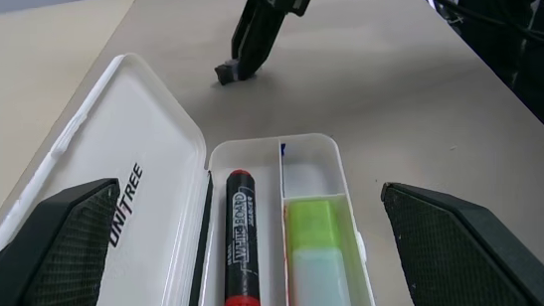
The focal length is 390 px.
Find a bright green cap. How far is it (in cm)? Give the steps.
Pixel: (310, 218)
Edge pixels: (287, 226), (335, 222)
Apparent span = sqrt((335 - 287)**2 + (226 - 222)**2) = 48 px
Actual span ~ 2.6 cm
Distance = focal length * actual span / apparent span = 390 * 2.6 / 48 = 21.1 cm
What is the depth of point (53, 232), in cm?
6.7
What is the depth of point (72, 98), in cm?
41.1
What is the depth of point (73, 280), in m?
0.072
